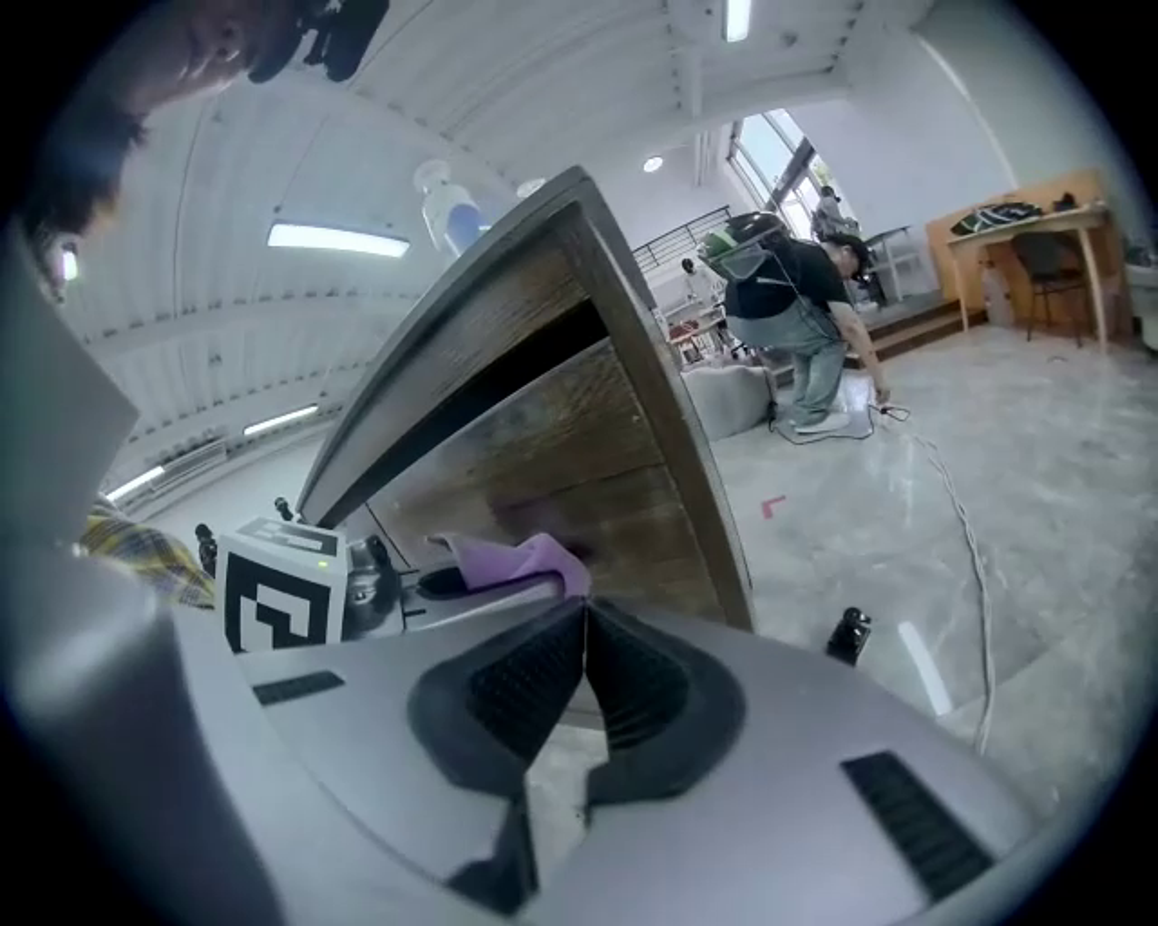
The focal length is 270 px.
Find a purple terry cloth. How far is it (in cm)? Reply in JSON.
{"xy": [484, 565], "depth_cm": 17.7}
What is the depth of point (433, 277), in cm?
284.2
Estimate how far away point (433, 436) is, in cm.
21.9
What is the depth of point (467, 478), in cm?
22.3
